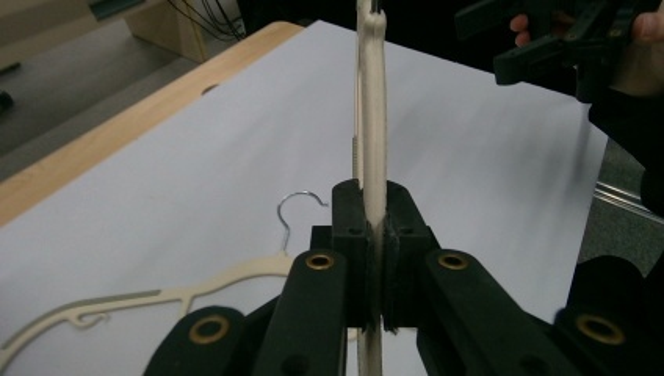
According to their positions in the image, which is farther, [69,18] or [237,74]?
[69,18]

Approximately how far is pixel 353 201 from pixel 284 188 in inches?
11.40

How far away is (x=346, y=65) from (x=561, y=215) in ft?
1.19

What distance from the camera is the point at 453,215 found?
0.35m

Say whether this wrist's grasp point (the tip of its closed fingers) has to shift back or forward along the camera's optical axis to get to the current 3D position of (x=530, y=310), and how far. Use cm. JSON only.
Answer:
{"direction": "forward", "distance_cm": 17.4}

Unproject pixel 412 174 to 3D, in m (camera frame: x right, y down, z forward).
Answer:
(0.092, -0.015, 0.390)

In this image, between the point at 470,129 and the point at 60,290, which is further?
the point at 470,129

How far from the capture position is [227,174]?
393mm

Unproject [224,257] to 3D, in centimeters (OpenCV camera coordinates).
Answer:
(-10.3, 6.7, 32.5)

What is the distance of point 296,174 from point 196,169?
0.12 metres

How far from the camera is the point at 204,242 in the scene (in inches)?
13.22

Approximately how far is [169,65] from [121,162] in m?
1.51

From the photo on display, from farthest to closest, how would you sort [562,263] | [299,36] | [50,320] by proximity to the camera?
[299,36]
[562,263]
[50,320]

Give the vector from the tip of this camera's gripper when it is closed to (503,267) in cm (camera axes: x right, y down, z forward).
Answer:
(14.9, 6.6, 20.0)

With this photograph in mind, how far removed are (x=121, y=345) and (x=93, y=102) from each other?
159.5 centimetres

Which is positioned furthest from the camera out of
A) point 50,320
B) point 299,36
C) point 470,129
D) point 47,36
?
point 47,36

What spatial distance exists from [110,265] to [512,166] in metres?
0.44

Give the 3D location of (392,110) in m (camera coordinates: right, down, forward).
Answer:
(0.082, -0.106, 0.465)

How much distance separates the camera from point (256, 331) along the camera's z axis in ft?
0.20

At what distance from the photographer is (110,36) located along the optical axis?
6.164 feet

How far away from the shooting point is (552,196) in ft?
1.20

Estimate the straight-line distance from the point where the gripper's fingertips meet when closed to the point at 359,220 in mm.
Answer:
28

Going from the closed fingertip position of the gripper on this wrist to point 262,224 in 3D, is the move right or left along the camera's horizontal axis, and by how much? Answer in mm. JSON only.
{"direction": "left", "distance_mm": 82}

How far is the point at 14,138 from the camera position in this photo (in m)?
1.35

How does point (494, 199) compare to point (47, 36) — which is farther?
point (47, 36)

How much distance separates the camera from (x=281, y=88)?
0.50 m

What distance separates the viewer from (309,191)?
37.3 centimetres
